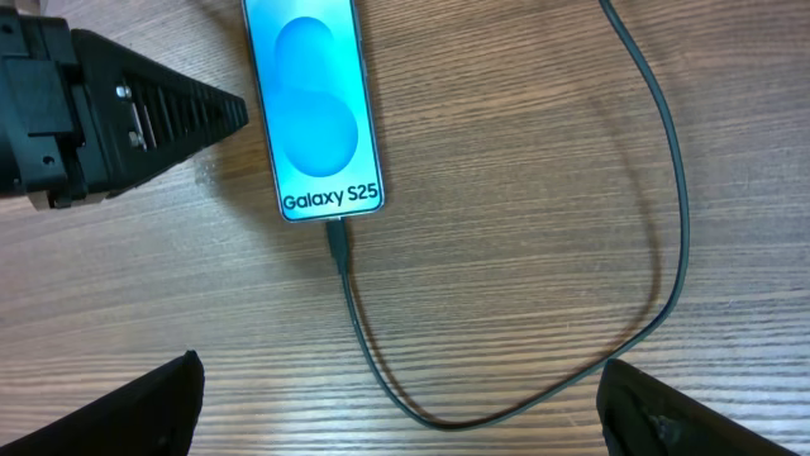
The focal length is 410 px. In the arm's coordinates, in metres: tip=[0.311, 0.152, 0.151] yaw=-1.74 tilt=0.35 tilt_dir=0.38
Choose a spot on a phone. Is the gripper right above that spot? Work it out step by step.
Phone: at (301, 31)
Spot straight below the gripper: (451, 250)
Offset right in the image ≈ -0.091 m
Offset up in the image ≈ 0.130 m
Image right, in the arm's axes = (cos(yaw), sin(yaw)) = (cos(-1.74), sin(-1.74)) = (-0.168, -0.986)
Image up, in the arm's axes = (-sin(yaw), cos(yaw)) = (0.986, -0.168)
Move = offset right × image right + offset up × image up = -0.091 × (-0.168, -0.986) + 0.130 × (0.986, -0.168) = (0.143, 0.068) m
New position = tip + move = (0.311, 0.152) + (0.143, 0.068) = (0.454, 0.220) m
Distance to move = √(0.143² + 0.068²) = 0.158 m
Lined up (within 0.02 m)? 0.158 ≥ 0.02, so no
